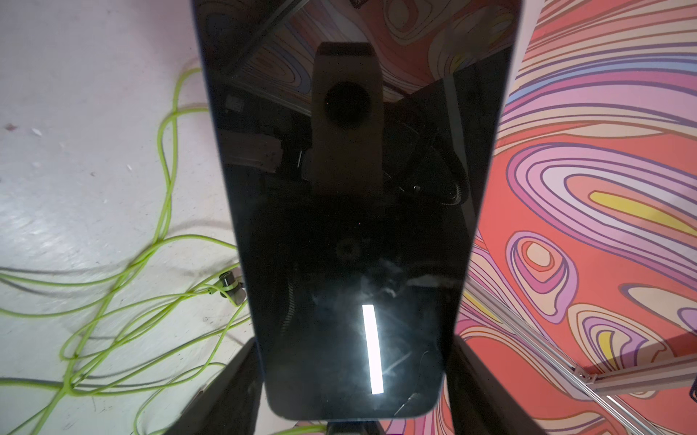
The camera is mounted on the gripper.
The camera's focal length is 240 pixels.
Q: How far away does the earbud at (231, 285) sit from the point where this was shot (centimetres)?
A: 19.2cm
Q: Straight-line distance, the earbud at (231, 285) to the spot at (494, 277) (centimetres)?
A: 75.3cm
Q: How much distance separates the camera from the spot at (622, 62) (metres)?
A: 0.317m
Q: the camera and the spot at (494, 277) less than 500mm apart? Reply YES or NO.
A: NO
